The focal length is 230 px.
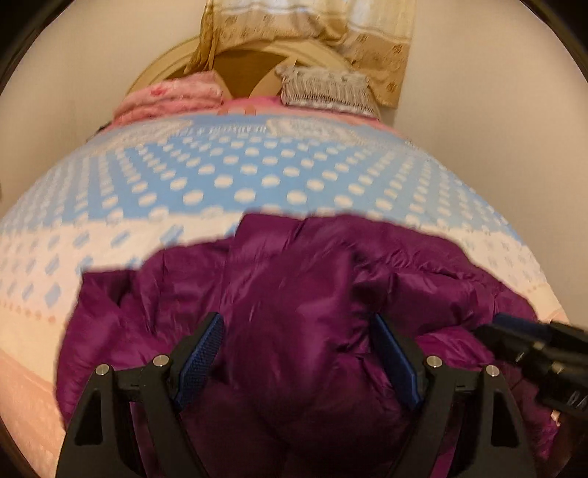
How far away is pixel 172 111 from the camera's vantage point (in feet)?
2.494

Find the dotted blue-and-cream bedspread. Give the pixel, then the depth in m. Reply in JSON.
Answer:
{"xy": [235, 177], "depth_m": 0.338}

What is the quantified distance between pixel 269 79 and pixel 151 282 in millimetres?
1467

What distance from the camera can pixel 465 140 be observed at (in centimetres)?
118.2

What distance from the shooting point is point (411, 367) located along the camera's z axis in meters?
0.064

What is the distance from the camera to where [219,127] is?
22.89 inches

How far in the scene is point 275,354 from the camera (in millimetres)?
104

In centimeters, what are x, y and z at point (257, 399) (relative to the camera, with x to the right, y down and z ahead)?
(-1.9, 7.2, 9.3)

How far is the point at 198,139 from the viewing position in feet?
1.586

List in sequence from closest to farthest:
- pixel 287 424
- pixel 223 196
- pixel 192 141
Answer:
pixel 287 424 < pixel 223 196 < pixel 192 141

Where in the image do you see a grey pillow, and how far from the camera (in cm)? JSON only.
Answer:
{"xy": [327, 88], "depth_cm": 102.0}

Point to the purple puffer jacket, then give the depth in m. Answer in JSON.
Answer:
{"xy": [294, 279], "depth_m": 0.134}

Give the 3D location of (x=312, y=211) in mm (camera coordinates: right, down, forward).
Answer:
(22, -54, 295)

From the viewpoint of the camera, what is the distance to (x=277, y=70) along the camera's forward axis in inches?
41.57

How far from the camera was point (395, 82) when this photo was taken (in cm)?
114.2

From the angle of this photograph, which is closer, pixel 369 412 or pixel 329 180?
pixel 369 412

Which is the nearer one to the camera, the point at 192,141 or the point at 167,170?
the point at 167,170

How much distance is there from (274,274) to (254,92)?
1.462m

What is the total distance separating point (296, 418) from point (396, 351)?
0.056m

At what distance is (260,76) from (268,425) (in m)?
1.559
